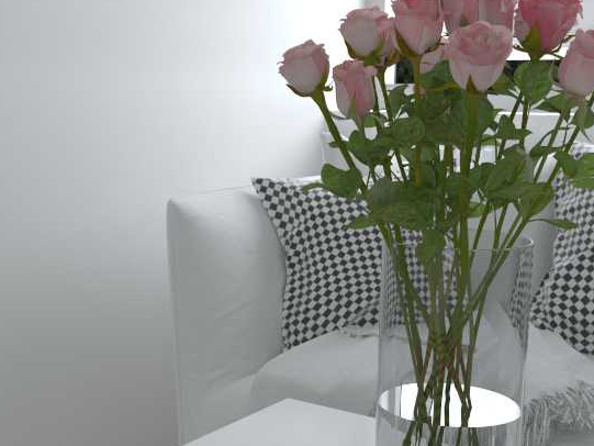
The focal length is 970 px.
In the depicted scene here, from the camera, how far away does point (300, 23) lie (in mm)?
2690

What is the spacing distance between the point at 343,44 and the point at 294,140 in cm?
37

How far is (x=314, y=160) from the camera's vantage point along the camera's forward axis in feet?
9.25

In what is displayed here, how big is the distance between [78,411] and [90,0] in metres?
0.88

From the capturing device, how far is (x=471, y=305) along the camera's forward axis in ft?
3.40

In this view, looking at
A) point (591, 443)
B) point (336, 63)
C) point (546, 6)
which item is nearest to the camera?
point (546, 6)

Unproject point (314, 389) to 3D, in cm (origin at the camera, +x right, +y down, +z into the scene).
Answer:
(3, 30, 176)

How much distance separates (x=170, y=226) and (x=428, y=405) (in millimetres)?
981

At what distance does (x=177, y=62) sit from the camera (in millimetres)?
2259

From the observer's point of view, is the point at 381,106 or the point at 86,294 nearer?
the point at 86,294

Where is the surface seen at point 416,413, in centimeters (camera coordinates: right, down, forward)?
(13, 21, 106)

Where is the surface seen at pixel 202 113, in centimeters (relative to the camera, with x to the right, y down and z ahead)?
(-23, -26, 236)

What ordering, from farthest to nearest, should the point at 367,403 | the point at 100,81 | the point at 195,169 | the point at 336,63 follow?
1. the point at 336,63
2. the point at 195,169
3. the point at 100,81
4. the point at 367,403

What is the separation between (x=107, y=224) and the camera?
6.90ft

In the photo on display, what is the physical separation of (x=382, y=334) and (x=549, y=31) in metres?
0.37

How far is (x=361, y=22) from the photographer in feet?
3.53

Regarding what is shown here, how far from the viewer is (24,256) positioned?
191 cm

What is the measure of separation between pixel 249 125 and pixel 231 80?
0.14 m

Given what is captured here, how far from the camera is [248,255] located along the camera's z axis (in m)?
2.03

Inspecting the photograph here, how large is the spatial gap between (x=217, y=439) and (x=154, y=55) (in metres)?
1.13

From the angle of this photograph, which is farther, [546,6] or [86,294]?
[86,294]

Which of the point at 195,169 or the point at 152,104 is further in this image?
the point at 195,169

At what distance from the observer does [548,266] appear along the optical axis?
7.22ft
